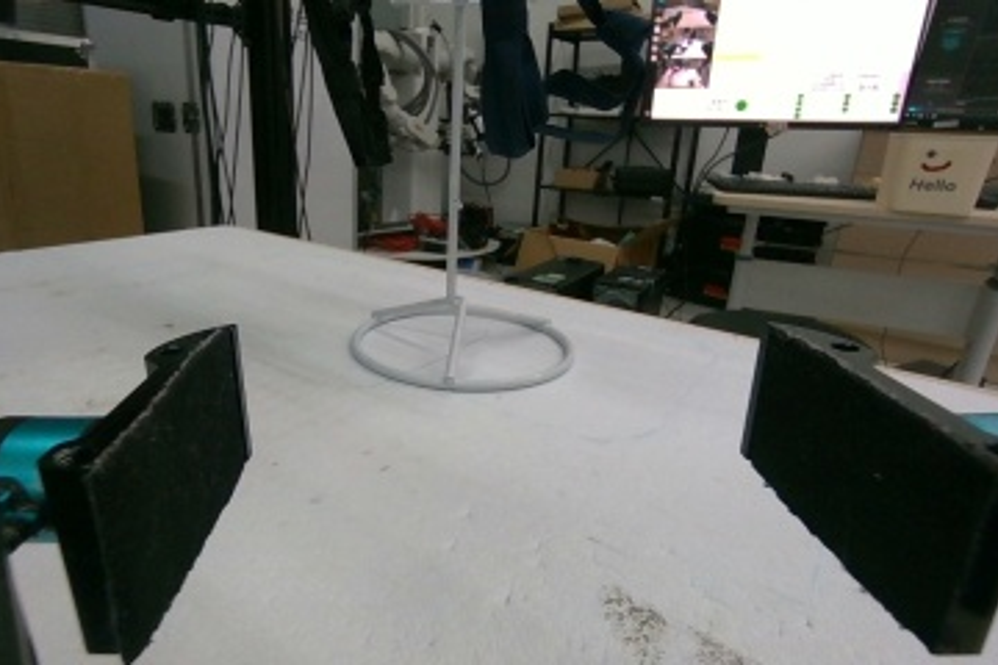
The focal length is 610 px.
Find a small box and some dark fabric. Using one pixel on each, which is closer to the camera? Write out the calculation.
Small box: pixel (935, 164), depth ≈ 111.9 cm
Dark fabric: pixel (511, 76), depth ≈ 26.4 cm
Comparison: 26.4 < 111.9
Answer: dark fabric
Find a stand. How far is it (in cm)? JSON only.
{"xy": [519, 380], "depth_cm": 32.6}
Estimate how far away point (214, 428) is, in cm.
8.9
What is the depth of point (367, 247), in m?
3.138
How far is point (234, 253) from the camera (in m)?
0.605
